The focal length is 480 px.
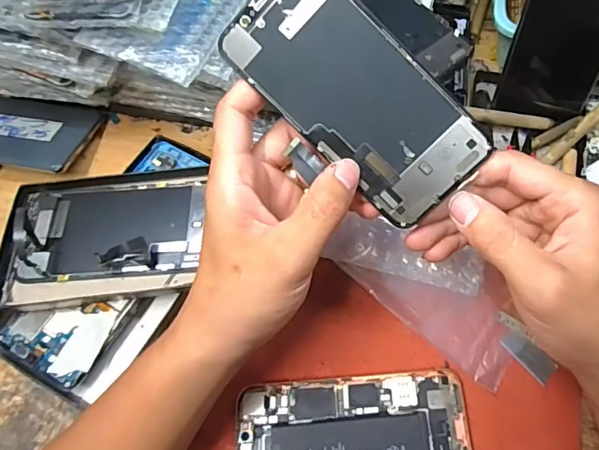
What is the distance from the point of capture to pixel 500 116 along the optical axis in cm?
37.8

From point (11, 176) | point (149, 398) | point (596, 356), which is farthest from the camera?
point (11, 176)

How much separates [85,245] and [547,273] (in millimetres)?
314

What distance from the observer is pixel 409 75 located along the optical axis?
0.23 metres

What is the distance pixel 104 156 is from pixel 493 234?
33.6cm

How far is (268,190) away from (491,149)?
0.12m

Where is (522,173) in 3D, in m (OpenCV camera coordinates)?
(0.116, -0.026, 0.235)

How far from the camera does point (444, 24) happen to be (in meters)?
0.34

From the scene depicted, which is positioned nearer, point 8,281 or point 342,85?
point 342,85

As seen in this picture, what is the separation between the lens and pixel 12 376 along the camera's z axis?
362 millimetres

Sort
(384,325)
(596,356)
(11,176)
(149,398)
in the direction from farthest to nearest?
1. (11,176)
2. (384,325)
3. (149,398)
4. (596,356)

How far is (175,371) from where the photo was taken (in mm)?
258

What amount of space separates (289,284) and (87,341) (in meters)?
0.18

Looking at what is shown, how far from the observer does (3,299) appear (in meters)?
0.36

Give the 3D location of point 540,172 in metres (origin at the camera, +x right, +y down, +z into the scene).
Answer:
(0.124, -0.027, 0.231)

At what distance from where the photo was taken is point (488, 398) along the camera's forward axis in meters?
0.32

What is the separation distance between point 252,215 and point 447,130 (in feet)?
0.36

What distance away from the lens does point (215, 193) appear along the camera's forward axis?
24.7 cm

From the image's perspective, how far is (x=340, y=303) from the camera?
14.10 inches

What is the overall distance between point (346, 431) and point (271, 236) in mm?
155

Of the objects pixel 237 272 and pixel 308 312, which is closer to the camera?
pixel 237 272

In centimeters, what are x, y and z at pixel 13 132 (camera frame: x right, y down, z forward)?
(-23.0, -7.8, 41.6)
